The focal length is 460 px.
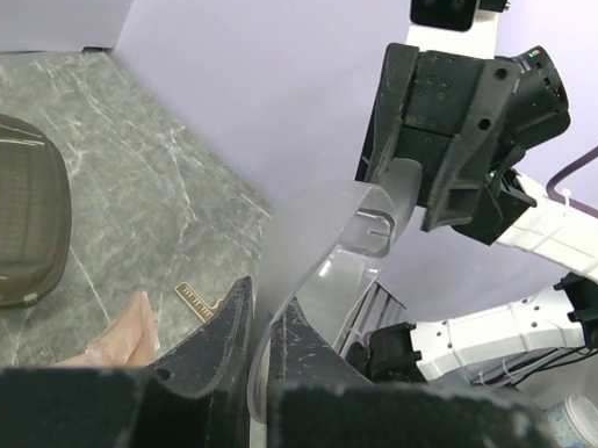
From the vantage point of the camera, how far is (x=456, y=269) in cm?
86.1

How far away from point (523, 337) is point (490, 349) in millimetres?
41

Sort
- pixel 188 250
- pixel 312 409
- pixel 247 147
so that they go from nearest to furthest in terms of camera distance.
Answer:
pixel 312 409, pixel 188 250, pixel 247 147

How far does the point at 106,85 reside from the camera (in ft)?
2.714

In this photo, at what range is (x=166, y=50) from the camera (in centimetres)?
88.7

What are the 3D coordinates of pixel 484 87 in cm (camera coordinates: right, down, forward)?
(11.1, -8.2, 27.6)

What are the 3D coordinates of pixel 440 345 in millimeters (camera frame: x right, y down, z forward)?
(182, 156, 582)

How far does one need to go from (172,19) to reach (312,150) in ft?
1.188

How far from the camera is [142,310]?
1.191 ft

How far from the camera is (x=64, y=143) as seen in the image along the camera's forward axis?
676 millimetres

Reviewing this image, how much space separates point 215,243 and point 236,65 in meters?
0.346

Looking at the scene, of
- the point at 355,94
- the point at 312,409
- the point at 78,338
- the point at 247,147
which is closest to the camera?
the point at 312,409

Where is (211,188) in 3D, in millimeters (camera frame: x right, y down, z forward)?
(-157, -63, 817)

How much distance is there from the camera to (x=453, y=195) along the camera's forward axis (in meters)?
0.286

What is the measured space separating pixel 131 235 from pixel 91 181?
10.4 centimetres

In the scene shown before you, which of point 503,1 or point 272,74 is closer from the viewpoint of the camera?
point 503,1

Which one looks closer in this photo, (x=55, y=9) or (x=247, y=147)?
(x=55, y=9)

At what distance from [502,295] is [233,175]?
0.554 meters

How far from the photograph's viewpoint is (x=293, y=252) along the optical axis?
0.135 metres

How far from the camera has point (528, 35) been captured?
2.128 ft

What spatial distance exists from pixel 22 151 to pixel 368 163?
42.4cm

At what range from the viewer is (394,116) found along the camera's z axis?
0.289 meters

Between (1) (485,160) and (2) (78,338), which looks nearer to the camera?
(1) (485,160)
